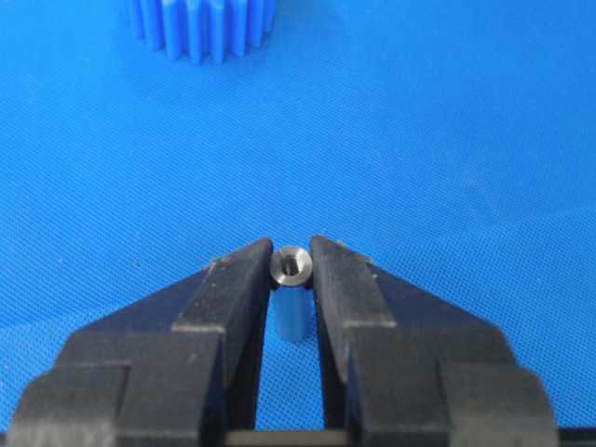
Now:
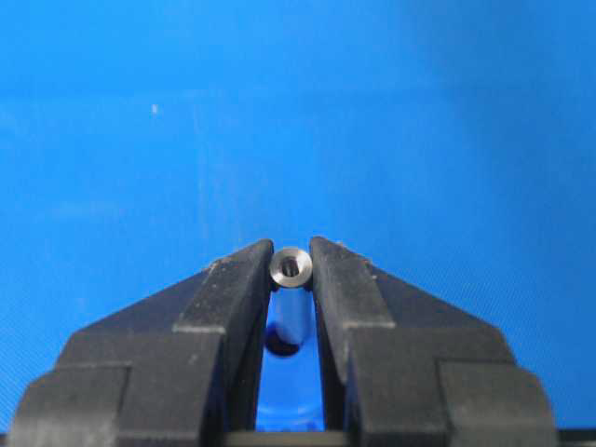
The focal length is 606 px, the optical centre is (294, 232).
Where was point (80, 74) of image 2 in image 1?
out of view
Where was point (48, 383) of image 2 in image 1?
on the gripper
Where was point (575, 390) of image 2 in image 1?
[464, 19]
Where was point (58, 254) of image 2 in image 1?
out of view
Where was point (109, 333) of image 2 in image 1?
on the gripper
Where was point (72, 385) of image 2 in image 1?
on the gripper
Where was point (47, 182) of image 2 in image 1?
out of view
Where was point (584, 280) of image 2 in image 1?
out of view
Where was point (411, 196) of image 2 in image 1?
out of view
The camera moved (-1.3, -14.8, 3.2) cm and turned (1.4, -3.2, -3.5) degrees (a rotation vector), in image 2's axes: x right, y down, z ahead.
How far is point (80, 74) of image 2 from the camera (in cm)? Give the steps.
Match in image 1: out of view, so can't triangulate
Estimated depth ≈ 30.8 cm
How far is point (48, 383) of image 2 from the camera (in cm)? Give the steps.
Match in image 1: it moves with the camera, so can't triangulate
Estimated depth ≈ 7.3 cm
